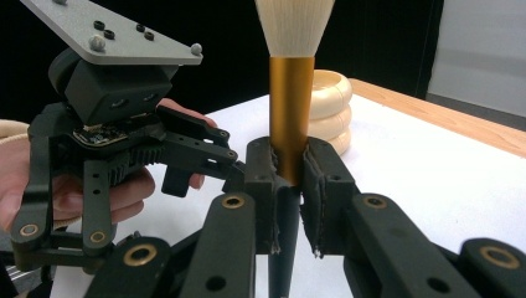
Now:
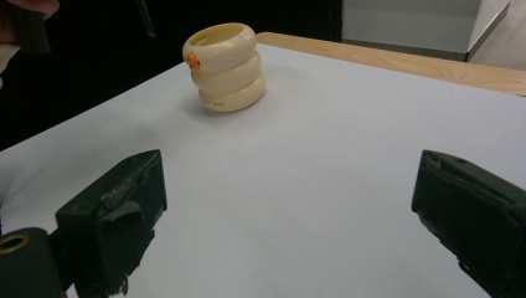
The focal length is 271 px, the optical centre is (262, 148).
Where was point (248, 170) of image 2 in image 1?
hidden
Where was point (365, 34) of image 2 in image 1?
[455, 92]
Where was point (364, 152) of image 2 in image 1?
hidden
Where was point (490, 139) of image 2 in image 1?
out of view
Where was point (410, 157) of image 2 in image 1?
out of view
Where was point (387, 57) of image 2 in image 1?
[504, 134]
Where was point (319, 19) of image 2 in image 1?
[406, 69]
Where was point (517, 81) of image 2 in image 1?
out of view
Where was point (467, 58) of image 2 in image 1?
out of view
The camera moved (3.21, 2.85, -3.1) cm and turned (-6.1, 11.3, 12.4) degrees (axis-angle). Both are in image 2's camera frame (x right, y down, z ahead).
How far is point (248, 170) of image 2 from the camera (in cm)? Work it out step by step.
Match in image 1: hidden, so can't triangulate
Estimated depth ≈ 29.8 cm
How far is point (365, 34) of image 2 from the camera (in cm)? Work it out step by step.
Match in image 1: (455, 92)
Lens distortion: small
Without the rotation = (455, 92) rotated by (6.1, -11.3, -12.4) degrees = (371, 37)
Parallax in x = 371 − 365 = 6 px, too small to triangulate
Estimated depth ≈ 172.3 cm
